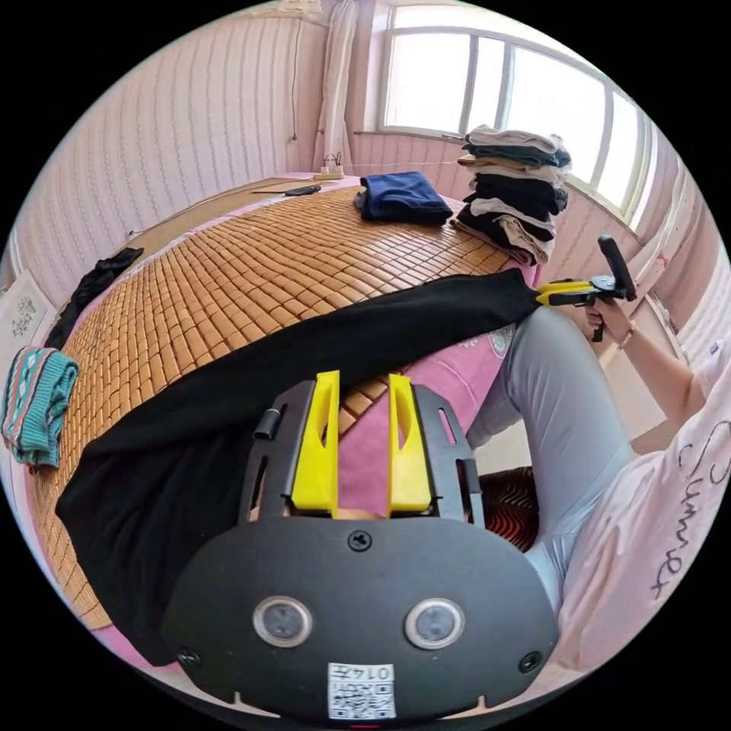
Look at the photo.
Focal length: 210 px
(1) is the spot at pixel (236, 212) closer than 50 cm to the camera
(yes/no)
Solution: no
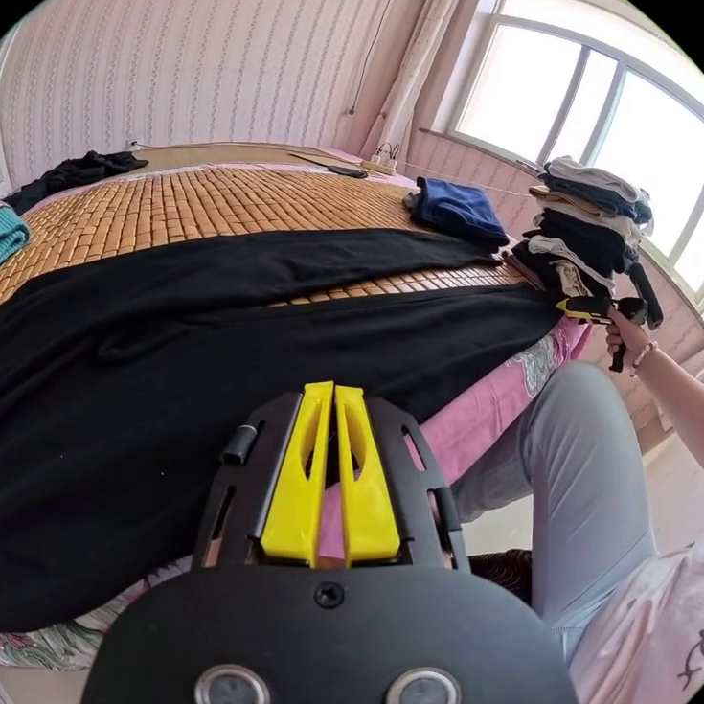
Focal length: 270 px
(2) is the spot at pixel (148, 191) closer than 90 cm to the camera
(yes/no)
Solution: yes
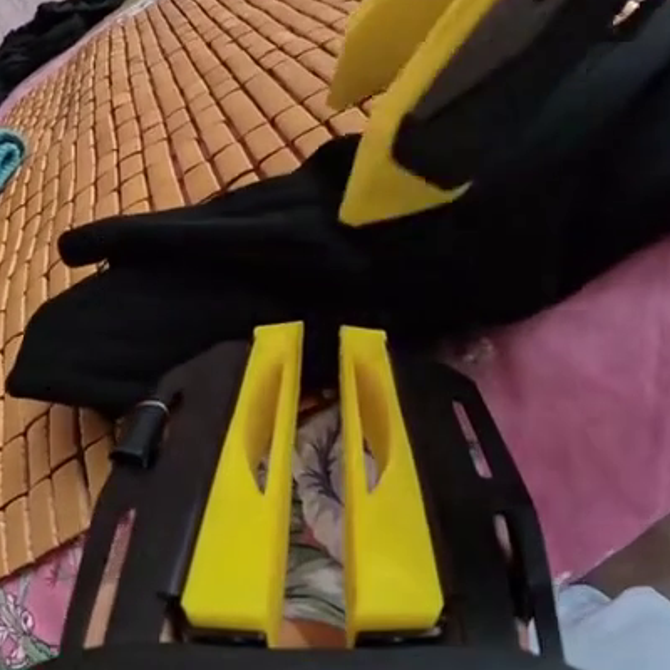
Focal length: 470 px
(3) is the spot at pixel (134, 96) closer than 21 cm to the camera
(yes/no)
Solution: no
